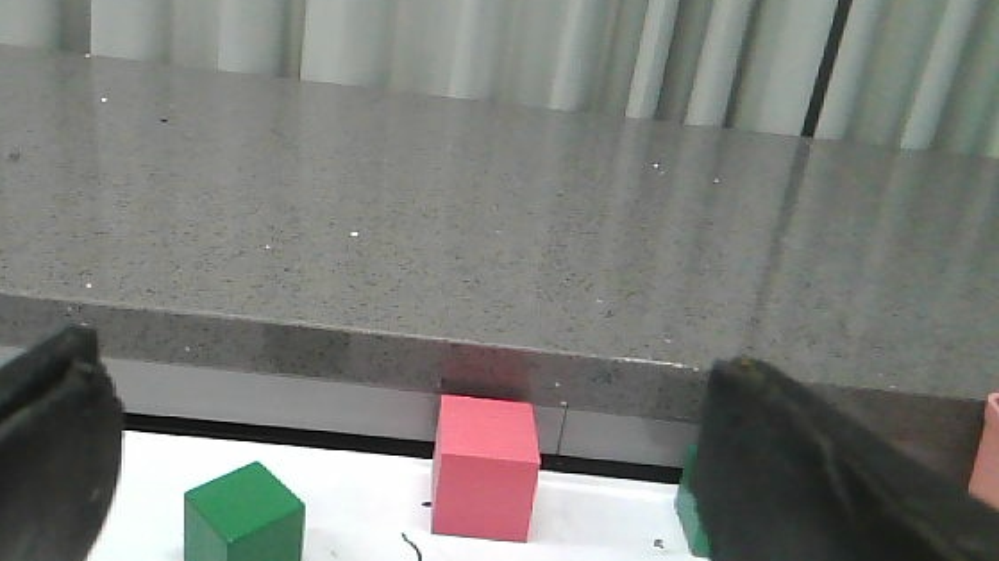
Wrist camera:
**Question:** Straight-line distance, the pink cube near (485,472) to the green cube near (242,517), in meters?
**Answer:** 0.142 meters.

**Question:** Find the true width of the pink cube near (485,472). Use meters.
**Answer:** 0.061 meters.

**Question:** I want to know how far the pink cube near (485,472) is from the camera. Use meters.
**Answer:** 0.517 meters.

